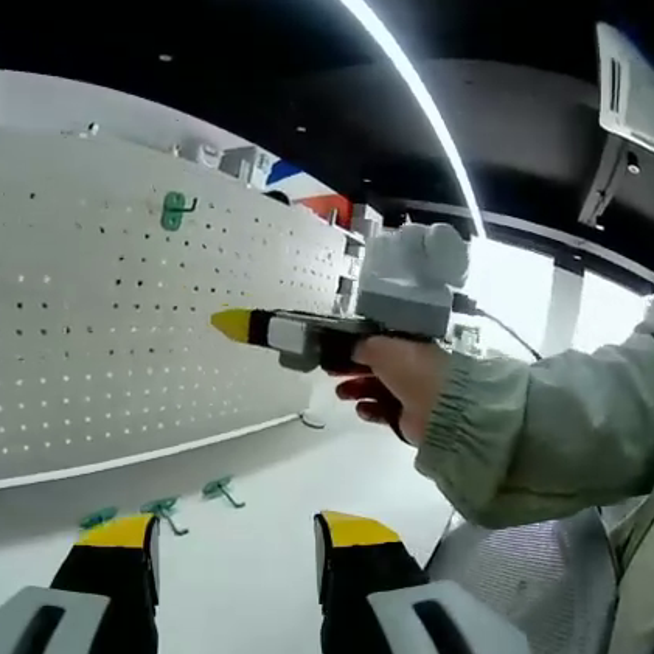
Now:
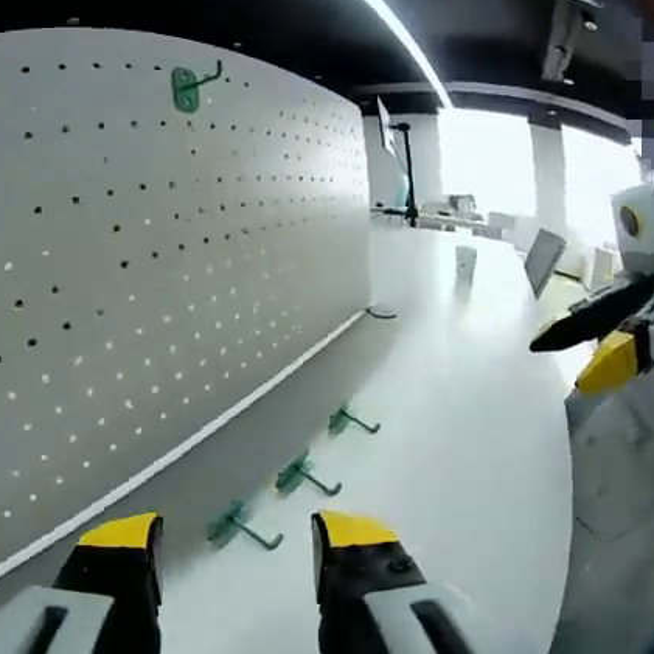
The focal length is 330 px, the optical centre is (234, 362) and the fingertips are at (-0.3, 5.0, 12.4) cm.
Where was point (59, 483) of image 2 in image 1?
[5, 452]
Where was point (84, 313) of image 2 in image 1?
[57, 352]
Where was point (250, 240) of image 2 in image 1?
[205, 339]
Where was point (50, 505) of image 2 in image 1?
out of view
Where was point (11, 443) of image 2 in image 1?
out of view
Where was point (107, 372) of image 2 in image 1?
[59, 395]
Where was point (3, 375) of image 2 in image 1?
out of view
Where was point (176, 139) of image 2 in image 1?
[156, 250]
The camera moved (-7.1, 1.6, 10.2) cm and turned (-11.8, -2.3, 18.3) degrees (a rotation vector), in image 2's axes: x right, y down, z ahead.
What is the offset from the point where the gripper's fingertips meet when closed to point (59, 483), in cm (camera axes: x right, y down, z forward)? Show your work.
In image 1: (5, 452)
Lens distortion: too large to triangulate
Depth by eye: about 21.0 cm
Right of the camera: about -13.1 cm
Down from the camera: about 9.0 cm
From the fingertips = (right, down, depth) - fingertips = (-13.1, 9.0, 21.0) - (-0.3, 5.0, 12.4) = (-12.8, 4.0, 8.6) cm
Between the fingers? no
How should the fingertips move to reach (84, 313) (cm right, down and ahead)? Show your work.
In image 1: (57, 352)
Lens distortion: too large to triangulate
Depth by eye: about 19.9 cm
Right of the camera: about -9.8 cm
Down from the camera: about -3.3 cm
From the fingertips = (right, down, depth) - fingertips = (-9.8, -3.3, 19.9) - (-0.3, 5.0, 12.4) = (-9.5, -8.3, 7.5) cm
Between the fingers? no
